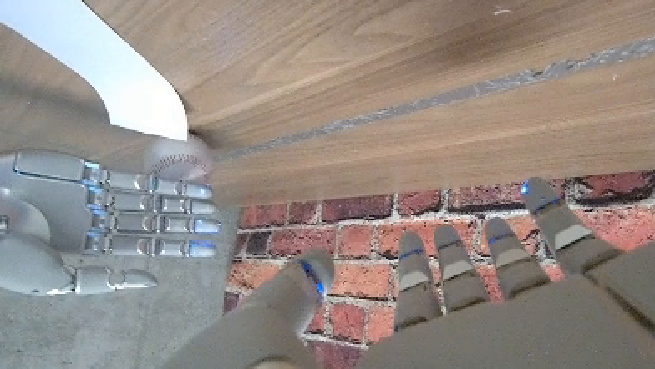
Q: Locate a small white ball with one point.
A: (181,159)
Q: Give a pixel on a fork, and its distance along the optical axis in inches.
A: Not found
